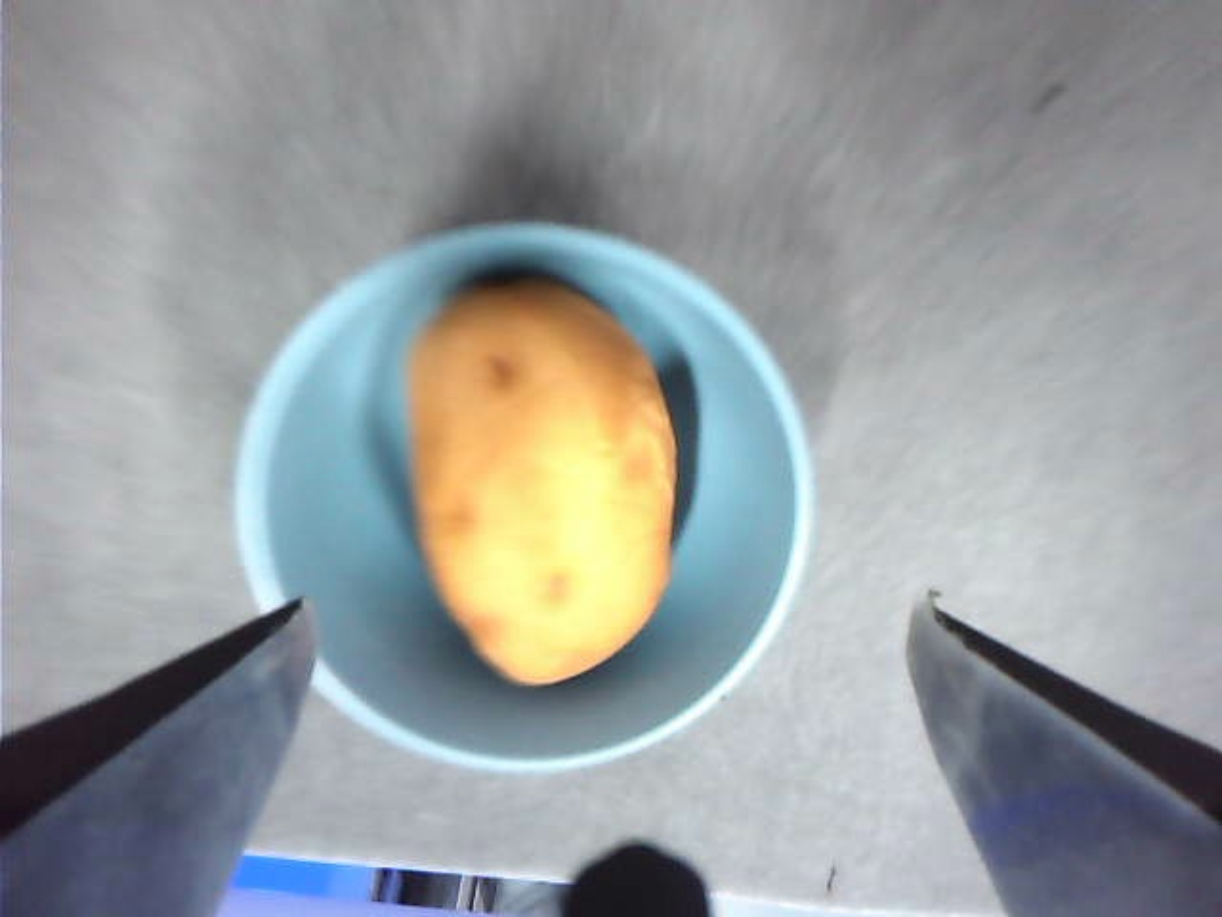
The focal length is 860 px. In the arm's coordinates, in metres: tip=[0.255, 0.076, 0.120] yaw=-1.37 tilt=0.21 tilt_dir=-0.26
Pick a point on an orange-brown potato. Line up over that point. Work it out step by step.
Orange-brown potato: pixel (543, 480)
Spot straight below the gripper: (601, 531)
Error right in the picture ≈ -0.013 m
Error up in the picture ≈ 0.012 m
Picture right, in the arm's axes = (cos(yaw), sin(yaw)) = (cos(-1.37), sin(-1.37)) = (0.199, -0.980)
Picture up, in the arm's axes = (-sin(yaw), cos(yaw)) = (0.980, 0.199)
Move = error right · picture right + error up · picture up = -0.013 · (0.199, -0.980) + 0.012 · (0.980, 0.199) = (0.009, 0.015) m
Goal = tip + move = (0.255, 0.076) + (0.009, 0.015) = (0.264, 0.091) m
Length of the move = √(0.009² + 0.015²) = 0.017 m
Already lined up (within 0.02 m)? 0.017 < 0.02, so yes
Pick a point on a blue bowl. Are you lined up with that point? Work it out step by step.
Blue bowl: pixel (745, 572)
Spot straight below the gripper: (601, 531)
Error right in the picture ≈ 0.036 m
Error up in the picture ≈ -0.015 m
Picture right, in the arm's axes = (cos(yaw), sin(yaw)) = (cos(-1.37), sin(-1.37)) = (0.199, -0.980)
Picture up, in the arm's axes = (-sin(yaw), cos(yaw)) = (0.980, 0.199)
Move = error right · picture right + error up · picture up = 0.036 · (0.199, -0.980) + (-0.015) · (0.980, 0.199) = (-0.008, -0.038) m
Goal = tip + move = (0.255, 0.076) + (-0.008, -0.038) = (0.247, 0.038) m
Length of the move = √((-0.008)² + (-0.038)²) = 0.039 m
Lined up (within 0.02 m)? 0.039 ≥ 0.02, so no
